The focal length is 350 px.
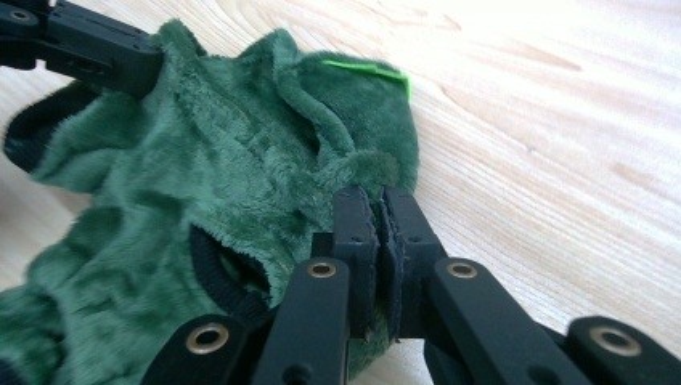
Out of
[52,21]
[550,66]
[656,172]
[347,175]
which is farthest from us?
[550,66]

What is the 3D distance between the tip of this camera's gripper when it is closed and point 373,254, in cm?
3.4

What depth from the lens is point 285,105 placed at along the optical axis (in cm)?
16.0

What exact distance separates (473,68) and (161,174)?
17.1cm

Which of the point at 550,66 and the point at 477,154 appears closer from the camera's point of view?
the point at 477,154

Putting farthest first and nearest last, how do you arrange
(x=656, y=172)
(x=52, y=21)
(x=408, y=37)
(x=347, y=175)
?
(x=408, y=37)
(x=656, y=172)
(x=52, y=21)
(x=347, y=175)

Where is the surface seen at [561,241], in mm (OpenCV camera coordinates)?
(92, 21, 144)

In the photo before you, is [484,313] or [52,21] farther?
[52,21]

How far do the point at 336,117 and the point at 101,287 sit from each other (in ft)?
0.362

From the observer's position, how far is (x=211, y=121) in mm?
146

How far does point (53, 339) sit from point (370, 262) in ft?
0.432

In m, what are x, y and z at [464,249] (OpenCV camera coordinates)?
(0.053, 0.024, 0.148)

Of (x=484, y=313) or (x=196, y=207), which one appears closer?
(x=484, y=313)

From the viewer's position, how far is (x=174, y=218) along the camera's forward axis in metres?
0.140

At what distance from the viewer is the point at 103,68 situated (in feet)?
0.478

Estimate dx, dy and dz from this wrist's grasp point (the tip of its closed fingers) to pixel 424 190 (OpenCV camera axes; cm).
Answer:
(3.1, -0.7, 5.2)

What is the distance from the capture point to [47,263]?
0.461 ft

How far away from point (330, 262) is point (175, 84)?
12.1 centimetres

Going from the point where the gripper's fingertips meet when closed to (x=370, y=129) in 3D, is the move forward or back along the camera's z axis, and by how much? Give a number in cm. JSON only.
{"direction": "forward", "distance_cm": 3.1}

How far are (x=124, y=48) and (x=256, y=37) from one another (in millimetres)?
109

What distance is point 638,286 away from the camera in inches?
5.21

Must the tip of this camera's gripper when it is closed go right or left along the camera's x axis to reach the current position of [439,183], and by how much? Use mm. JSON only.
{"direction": "right", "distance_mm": 38}

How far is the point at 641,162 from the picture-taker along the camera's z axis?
15.7 cm

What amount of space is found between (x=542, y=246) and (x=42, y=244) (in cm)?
24.0

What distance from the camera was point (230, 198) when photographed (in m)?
0.131

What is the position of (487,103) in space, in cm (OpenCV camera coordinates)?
(7.8, -4.7, 18.4)

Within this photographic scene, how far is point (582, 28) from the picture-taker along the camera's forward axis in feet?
0.662
